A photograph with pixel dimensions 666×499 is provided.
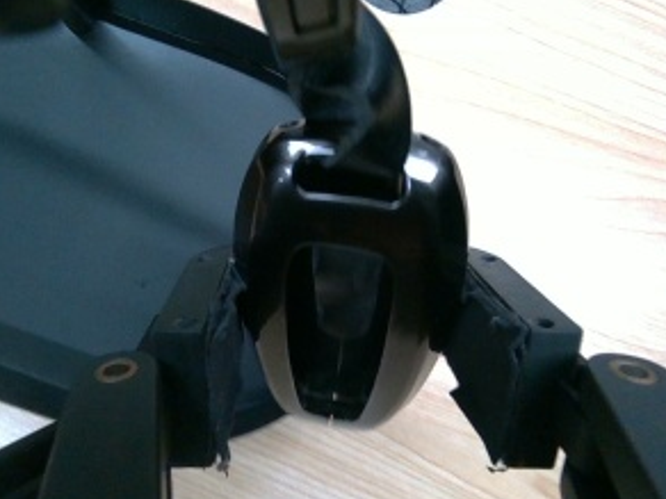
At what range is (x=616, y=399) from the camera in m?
0.063

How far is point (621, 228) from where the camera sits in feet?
0.725

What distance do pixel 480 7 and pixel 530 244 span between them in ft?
0.344

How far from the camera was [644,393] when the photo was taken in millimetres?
65

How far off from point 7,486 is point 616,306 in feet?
0.747

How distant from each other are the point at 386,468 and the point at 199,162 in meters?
0.147

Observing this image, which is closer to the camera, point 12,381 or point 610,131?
point 12,381

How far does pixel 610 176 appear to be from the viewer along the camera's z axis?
0.728ft

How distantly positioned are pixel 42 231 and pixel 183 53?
0.093m

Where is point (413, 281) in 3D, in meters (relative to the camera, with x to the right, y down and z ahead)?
(0.013, 0.005, 0.083)

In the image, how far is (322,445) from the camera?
0.200m

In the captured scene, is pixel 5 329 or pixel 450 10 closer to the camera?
pixel 5 329

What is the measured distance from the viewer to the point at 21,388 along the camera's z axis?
18.7 centimetres

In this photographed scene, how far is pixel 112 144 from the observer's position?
7.78 inches

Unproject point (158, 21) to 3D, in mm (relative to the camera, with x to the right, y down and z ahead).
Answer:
(-72, -94, 199)

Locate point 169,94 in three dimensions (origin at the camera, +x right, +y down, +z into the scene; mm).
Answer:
(-68, -64, 201)

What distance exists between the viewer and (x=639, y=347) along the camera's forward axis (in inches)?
8.62

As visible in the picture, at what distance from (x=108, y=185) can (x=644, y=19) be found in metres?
0.243

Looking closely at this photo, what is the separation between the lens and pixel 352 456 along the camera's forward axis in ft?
0.661

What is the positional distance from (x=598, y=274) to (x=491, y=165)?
65 mm
